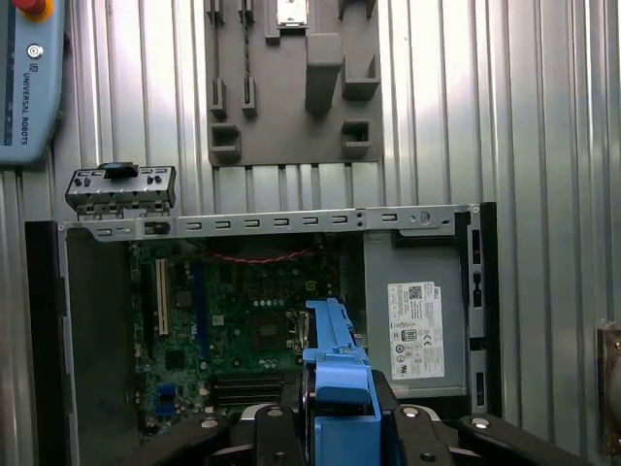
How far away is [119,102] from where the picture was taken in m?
0.459

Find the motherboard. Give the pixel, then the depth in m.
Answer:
[244,330], 0.448 m

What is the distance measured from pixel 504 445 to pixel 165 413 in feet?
1.439

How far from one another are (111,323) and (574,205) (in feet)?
1.800

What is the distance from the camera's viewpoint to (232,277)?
1.464 ft

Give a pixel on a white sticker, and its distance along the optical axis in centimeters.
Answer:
[417,325], 30.7 centimeters

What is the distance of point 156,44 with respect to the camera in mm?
458

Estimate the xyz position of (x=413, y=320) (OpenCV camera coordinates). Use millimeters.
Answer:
(83, 66, 307)

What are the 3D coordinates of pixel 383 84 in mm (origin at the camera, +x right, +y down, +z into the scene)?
(89, -186, 464)

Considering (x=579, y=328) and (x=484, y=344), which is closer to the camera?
(x=484, y=344)

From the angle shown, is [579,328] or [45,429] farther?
[579,328]

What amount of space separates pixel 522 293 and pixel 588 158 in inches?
7.32

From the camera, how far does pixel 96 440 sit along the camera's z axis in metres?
0.336

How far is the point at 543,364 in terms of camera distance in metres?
0.474

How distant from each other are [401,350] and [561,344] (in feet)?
0.967

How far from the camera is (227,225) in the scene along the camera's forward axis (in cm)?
28.9

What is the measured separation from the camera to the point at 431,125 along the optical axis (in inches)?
18.34

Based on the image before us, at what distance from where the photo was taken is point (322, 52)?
316mm
